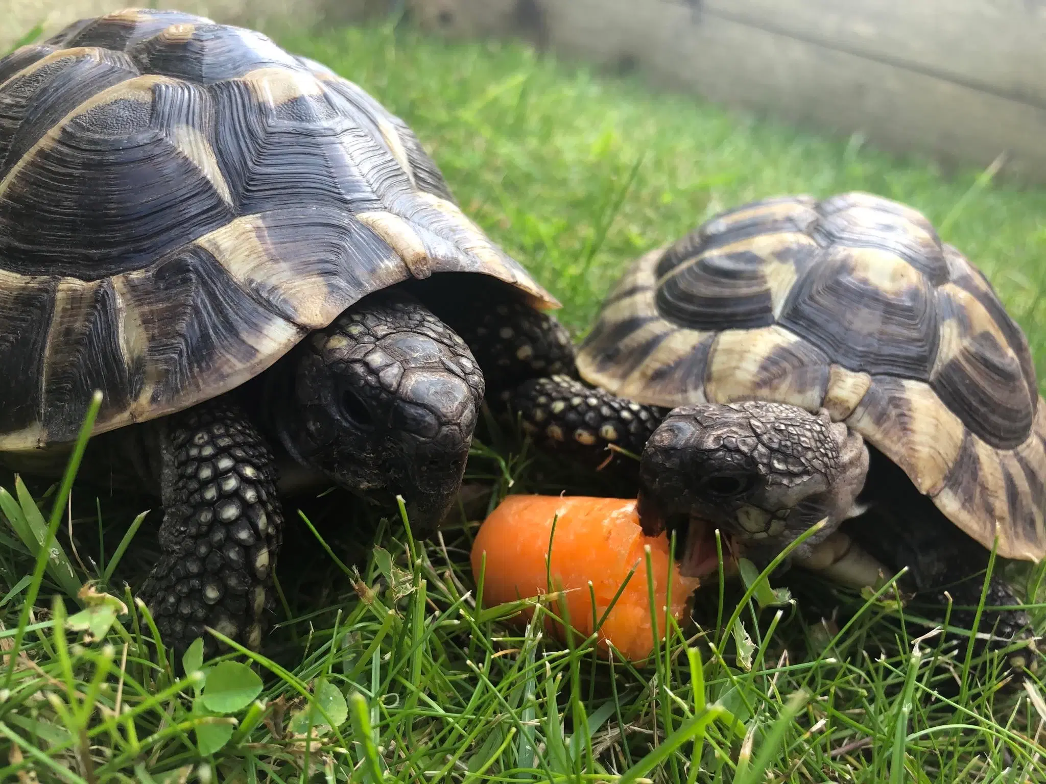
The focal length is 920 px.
In camera coordinates, the bitten carrot @ x=578, y=562 has a depth of 147mm.
The depth of the spot at pixel x=262, y=178 is 158mm.
In this image, the depth of the spot at pixel x=28, y=293 is roughly 151mm.
The z-distance from the camera to the spot at pixel x=794, y=636 is 166mm.
The camera's distance to the spot at pixel x=78, y=221 comes out to 153mm.
